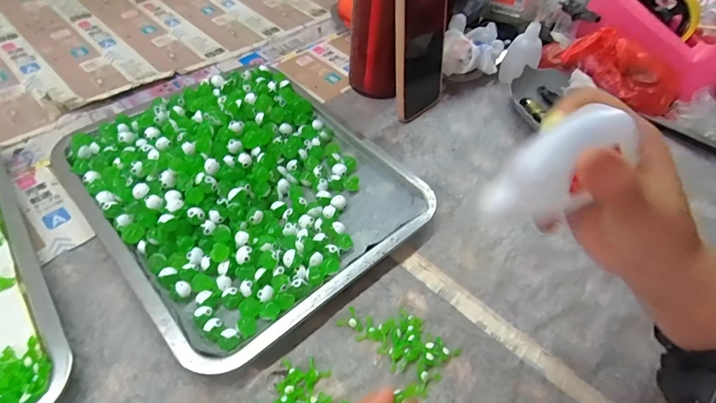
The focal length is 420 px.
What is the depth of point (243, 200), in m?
0.383
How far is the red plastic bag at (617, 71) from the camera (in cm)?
53.0
